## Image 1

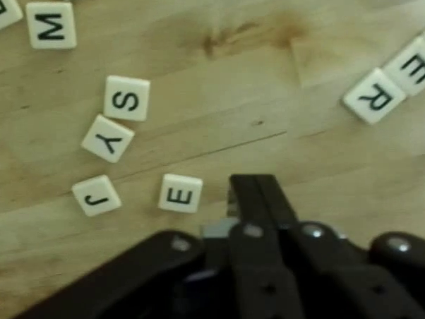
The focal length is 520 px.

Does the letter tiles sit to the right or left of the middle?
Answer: left
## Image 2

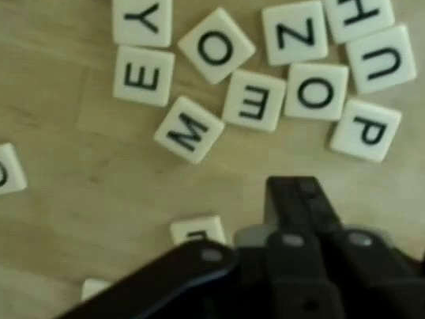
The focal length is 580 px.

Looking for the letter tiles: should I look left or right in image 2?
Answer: right
